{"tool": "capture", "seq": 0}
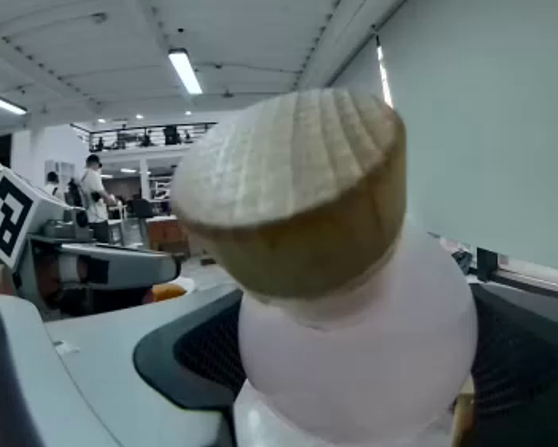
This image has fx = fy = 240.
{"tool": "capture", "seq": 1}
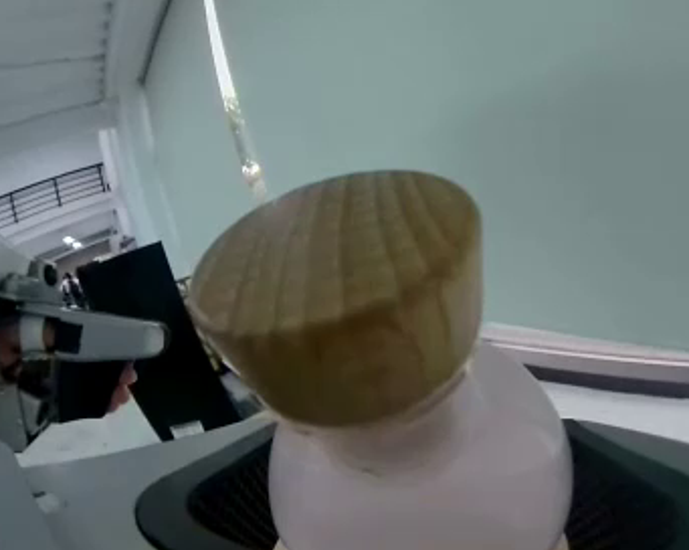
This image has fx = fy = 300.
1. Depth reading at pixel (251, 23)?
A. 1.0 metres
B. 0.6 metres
A
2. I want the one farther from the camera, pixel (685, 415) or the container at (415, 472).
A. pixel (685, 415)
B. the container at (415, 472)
A
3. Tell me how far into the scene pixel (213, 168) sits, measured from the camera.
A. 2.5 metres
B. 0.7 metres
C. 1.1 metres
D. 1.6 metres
D
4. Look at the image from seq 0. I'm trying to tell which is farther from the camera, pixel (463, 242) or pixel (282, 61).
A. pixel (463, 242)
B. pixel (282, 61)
B
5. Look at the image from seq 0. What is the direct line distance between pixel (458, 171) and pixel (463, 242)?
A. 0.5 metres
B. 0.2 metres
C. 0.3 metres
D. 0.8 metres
A
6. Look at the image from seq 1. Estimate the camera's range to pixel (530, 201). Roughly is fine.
0.5 metres
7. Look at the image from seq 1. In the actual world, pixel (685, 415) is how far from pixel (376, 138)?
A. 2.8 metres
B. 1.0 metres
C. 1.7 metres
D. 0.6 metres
B
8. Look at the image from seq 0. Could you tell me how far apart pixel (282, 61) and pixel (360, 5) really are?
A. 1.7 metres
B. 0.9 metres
A
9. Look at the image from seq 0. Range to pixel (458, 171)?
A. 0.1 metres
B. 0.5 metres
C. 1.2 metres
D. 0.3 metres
C
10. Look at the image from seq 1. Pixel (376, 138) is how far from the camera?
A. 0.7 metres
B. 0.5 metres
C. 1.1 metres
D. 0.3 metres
A
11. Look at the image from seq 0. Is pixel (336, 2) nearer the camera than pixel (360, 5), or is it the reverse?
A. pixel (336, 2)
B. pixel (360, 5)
B
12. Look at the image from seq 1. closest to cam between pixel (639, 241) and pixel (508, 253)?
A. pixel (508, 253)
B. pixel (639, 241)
B
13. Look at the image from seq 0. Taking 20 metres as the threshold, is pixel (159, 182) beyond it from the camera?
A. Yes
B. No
B
